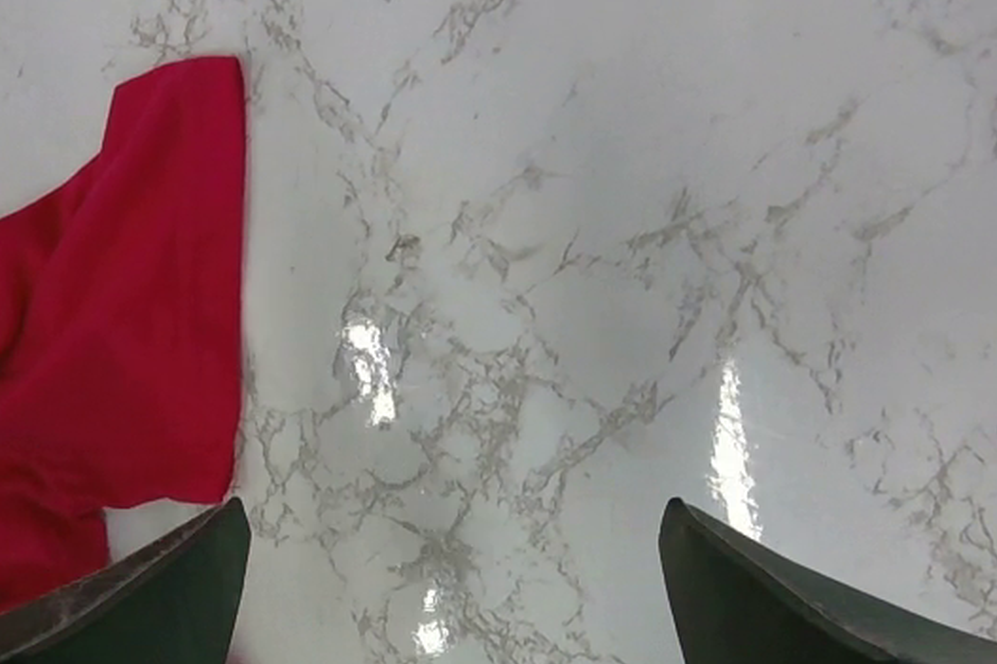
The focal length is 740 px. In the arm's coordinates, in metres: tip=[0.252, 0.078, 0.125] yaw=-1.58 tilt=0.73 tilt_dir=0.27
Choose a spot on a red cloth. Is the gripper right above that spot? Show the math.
Red cloth: at (50, 375)
Where the gripper would land: (531, 425)
Error right in the image ≈ -0.174 m
Error up in the image ≈ 0.015 m
Image right, in the arm's axes = (cos(yaw), sin(yaw)) = (cos(-1.58), sin(-1.58)) = (-0.009, -1.000)
Image up, in the arm's axes = (-sin(yaw), cos(yaw)) = (1.000, -0.009)
Move = error right × image right + error up × image up = -0.174 × (-0.009, -1.000) + 0.015 × (1.000, -0.009) = (0.017, 0.174) m
Goal = tip + move = (0.252, 0.078) + (0.017, 0.174) = (0.269, 0.252) m
Length of the move = √(0.017² + 0.174²) = 0.175 m
Lined up (within 0.02 m)? 0.175 ≥ 0.02, so no
